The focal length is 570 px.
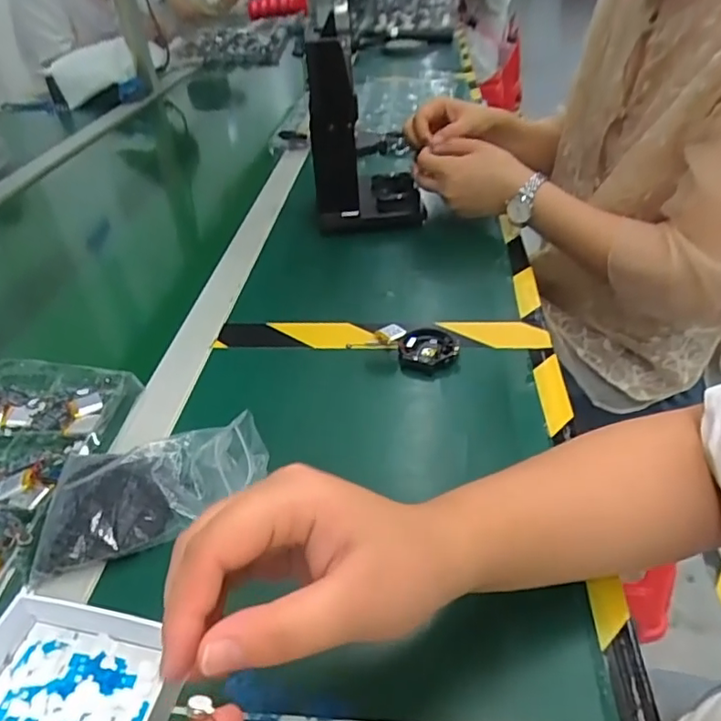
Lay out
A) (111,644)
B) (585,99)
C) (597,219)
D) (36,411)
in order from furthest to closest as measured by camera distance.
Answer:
1. (585,99)
2. (597,219)
3. (36,411)
4. (111,644)

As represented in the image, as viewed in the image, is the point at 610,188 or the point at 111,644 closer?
the point at 111,644

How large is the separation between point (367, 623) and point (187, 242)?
66.23 inches

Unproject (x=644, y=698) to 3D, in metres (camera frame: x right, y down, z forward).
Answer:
(0.135, 0.161, 0.272)

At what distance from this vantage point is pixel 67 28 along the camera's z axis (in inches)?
64.11

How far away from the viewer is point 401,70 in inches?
59.06

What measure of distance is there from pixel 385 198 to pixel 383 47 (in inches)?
40.76

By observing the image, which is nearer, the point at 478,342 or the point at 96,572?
the point at 96,572

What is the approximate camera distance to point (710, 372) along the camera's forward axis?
65.2cm

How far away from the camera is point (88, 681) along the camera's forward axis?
0.288m

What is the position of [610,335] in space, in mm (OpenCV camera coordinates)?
(301, -30, 689)

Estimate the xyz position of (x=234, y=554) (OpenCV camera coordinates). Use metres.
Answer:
(-0.044, 0.067, 0.197)

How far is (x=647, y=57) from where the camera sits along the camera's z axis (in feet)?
2.003

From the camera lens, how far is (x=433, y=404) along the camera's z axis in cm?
44.2

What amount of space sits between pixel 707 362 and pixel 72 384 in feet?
2.158

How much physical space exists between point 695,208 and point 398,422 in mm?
349

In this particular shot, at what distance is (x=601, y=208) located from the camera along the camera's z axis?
23.59 inches

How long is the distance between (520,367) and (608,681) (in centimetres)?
24.8

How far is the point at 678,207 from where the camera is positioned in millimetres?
554

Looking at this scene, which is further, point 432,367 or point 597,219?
point 597,219

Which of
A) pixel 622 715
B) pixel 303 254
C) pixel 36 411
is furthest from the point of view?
pixel 303 254

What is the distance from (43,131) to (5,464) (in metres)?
1.180

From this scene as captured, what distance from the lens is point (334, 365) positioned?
1.630 ft
